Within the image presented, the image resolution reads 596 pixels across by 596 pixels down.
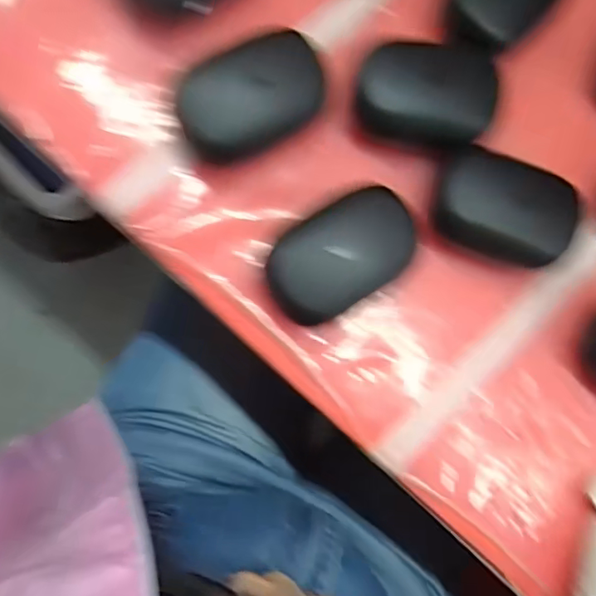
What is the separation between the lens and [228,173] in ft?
0.971

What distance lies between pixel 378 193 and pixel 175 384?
249 mm

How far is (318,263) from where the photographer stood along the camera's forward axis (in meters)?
0.277

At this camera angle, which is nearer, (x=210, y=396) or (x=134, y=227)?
(x=134, y=227)

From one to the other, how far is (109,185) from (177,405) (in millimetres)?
205

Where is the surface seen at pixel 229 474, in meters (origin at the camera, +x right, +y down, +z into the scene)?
(-0.053, 0.137, 0.416)

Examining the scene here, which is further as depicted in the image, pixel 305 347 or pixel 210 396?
pixel 210 396

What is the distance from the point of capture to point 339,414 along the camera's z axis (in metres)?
0.298

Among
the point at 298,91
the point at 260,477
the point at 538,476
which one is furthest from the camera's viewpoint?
the point at 260,477

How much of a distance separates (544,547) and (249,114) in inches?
11.33

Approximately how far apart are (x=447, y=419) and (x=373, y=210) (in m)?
0.127

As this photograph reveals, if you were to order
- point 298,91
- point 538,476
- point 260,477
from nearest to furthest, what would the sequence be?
1. point 298,91
2. point 538,476
3. point 260,477

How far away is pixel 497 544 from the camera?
303mm

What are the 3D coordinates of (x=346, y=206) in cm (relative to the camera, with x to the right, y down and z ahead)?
(2.6, -4.8, 28.3)

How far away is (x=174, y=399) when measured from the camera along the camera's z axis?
435mm

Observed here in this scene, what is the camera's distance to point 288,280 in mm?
276

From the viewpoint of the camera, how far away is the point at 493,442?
31.1cm

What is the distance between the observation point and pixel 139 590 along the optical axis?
0.207 meters

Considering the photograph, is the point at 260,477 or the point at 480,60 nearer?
the point at 480,60

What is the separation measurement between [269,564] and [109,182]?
0.248 m

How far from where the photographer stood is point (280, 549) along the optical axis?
0.343 metres

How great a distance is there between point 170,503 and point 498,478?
0.217 m

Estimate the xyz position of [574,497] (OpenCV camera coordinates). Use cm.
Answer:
(16.0, 11.5, 30.9)
